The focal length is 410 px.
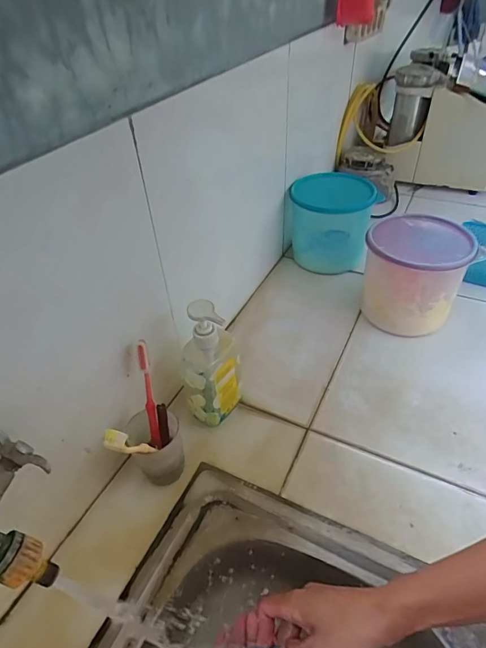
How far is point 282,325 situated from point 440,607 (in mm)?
472

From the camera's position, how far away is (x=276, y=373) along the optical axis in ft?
2.177

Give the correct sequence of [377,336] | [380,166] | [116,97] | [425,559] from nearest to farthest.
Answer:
[116,97]
[425,559]
[377,336]
[380,166]

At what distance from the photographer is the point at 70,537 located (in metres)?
0.473

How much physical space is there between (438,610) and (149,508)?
0.331m

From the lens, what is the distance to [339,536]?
47.4 cm

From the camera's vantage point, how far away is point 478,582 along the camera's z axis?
12.98 inches

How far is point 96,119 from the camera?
1.187ft

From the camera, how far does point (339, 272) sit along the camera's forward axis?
0.847 meters

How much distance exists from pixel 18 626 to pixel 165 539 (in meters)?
0.164

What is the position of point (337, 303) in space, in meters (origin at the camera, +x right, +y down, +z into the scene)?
(0.180, -0.038, 0.777)

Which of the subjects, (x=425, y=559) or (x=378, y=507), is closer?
(x=425, y=559)

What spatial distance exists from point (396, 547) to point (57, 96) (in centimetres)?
55.8

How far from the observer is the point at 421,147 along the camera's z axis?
100.5cm

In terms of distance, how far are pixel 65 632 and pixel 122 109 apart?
523 mm

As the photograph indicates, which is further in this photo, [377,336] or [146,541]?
[377,336]

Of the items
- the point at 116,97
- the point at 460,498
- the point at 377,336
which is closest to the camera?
the point at 116,97

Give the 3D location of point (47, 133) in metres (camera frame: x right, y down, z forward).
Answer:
(-0.155, -0.151, 0.322)

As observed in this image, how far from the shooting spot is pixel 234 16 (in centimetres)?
49.5

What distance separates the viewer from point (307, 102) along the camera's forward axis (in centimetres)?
101.0

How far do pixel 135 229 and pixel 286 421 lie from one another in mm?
338

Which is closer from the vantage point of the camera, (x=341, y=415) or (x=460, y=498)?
(x=460, y=498)

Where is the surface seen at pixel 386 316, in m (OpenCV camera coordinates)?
(0.248, -0.012, 0.703)
